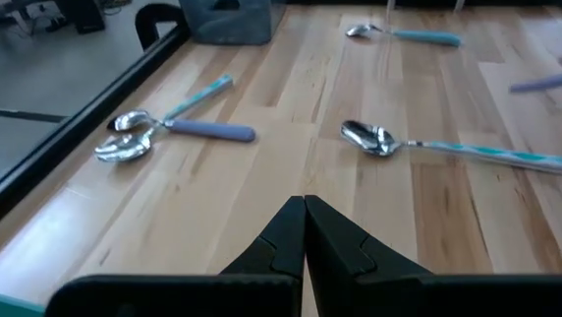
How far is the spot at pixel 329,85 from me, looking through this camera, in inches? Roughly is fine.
That's 15 inches.
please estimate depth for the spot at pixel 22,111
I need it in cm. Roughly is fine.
Roughly 206 centimetres.
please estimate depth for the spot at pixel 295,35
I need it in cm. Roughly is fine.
48 centimetres.
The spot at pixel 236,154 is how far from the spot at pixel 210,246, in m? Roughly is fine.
My estimate is 0.10 metres.
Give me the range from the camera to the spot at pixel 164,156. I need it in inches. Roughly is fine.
That's 12 inches.
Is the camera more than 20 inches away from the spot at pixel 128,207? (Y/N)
N.
